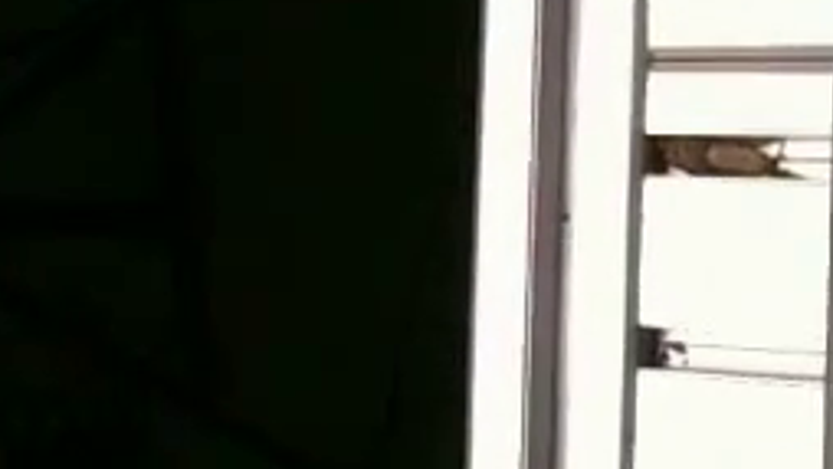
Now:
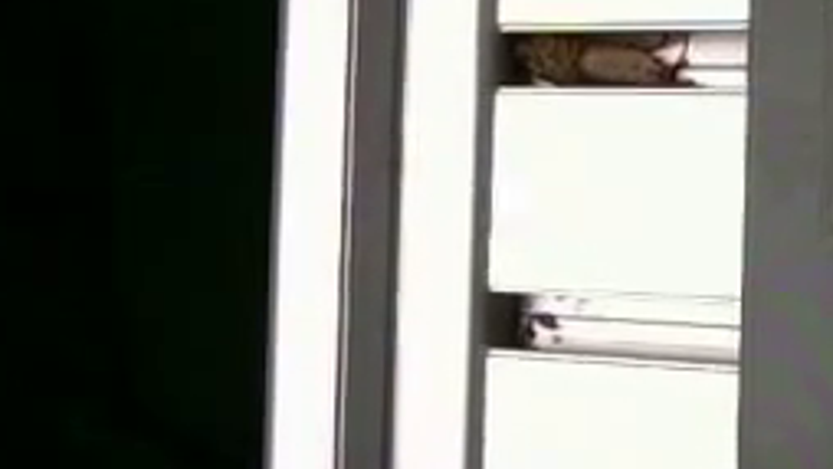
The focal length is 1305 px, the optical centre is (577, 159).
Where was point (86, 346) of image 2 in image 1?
[178, 356]
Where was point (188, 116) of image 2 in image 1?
[274, 141]
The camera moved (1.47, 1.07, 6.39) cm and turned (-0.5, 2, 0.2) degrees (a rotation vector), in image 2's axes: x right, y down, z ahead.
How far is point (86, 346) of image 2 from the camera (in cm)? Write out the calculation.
Match in image 1: (178, 356)
Lens distortion: small
Corrected for the turn = (178, 356) rotated by (0.5, -2, -0.2) degrees = (129, 348)
Shift in x = 129 - 86 = 43 px
Pixels from centre = 129 - 577 = -448 px
Depth = (focal length · move right - pixels from centre · move ahead) / shift = (1305 · 1.47 - (-448) · 6.39) / 43 = (1918.35 - (-2862.72)) / 43 = 4781.07 / 43 = 111.2 cm
